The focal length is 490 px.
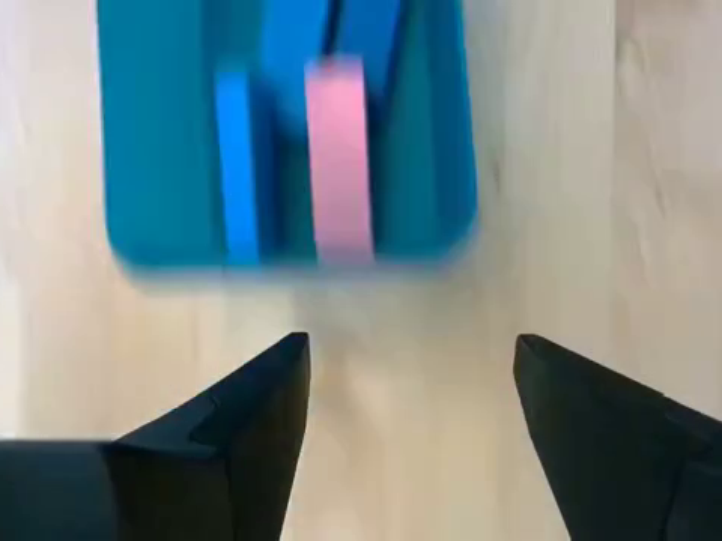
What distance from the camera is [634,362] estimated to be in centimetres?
21.0

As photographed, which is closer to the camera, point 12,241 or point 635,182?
point 635,182

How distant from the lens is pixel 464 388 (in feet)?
0.71

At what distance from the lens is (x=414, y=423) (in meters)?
0.22

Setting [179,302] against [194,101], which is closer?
[194,101]

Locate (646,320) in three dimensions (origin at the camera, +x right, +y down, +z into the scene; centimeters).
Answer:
(12.3, 2.2, 21.0)

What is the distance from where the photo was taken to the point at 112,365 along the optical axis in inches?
9.31

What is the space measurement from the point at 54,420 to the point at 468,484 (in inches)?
8.03

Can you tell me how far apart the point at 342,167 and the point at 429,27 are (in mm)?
74

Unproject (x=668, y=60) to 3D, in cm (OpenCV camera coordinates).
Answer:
(13.2, -9.0, 21.0)

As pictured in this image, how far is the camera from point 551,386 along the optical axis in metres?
0.09

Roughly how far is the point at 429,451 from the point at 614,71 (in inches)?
7.34

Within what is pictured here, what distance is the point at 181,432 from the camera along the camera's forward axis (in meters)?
0.06

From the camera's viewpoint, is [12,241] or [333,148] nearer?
[333,148]

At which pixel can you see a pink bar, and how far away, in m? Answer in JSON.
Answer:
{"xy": [340, 158], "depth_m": 0.188}

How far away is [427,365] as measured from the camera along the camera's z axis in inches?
8.63

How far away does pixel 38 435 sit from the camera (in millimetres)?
241

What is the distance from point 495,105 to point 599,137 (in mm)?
47
